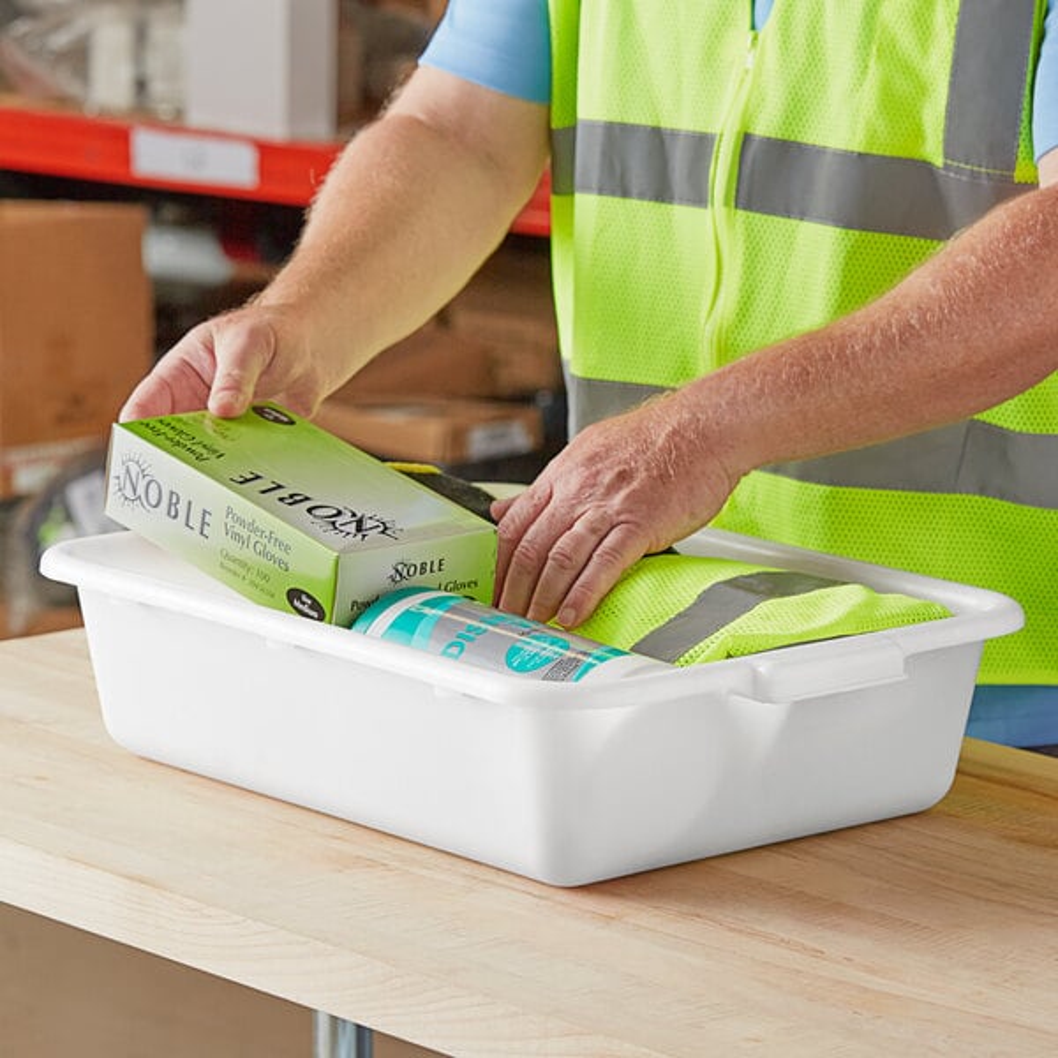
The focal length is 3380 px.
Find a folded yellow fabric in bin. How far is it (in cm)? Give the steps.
Position in the image: (739, 610)
Opposite edges: (577, 628), (944, 607)
Apparent size = sqrt((944 - 577)^2 + (628 - 607)^2) = 368 px
True size ≈ 22.4 cm
Distance from the camera = focal length * true size / apparent size = 3380 * 22.4 / 368 = 205.7 cm
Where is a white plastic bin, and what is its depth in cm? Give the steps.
Position in the image: (536, 736)
Opposite edges: (99, 693), (960, 743)
Apparent size = sqrt((960 - 99)^2 + (743 - 693)^2) = 862 px
True size ≈ 51.1 cm
Distance from the camera = focal length * true size / apparent size = 3380 * 51.1 / 862 = 200.4 cm
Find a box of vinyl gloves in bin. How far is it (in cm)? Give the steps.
Position in the image: (290, 514)
Opposite edges: (110, 461), (494, 570)
Apparent size = sqrt((494 - 110)^2 + (570 - 461)^2) = 399 px
True size ≈ 24.6 cm
Distance from the camera = focal length * true size / apparent size = 3380 * 24.6 / 399 = 208.4 cm
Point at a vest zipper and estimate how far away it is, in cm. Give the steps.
Position in the image: (727, 196)
Opposite edges: (709, 365), (752, 30)
Apparent size = sqrt((752 - 709)^2 + (365 - 30)^2) = 338 px
True size ≈ 24.2 cm
Distance from the camera = focal length * true size / apparent size = 3380 * 24.2 / 338 = 242.0 cm
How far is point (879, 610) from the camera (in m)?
2.033
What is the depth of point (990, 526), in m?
2.394
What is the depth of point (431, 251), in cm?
260.1
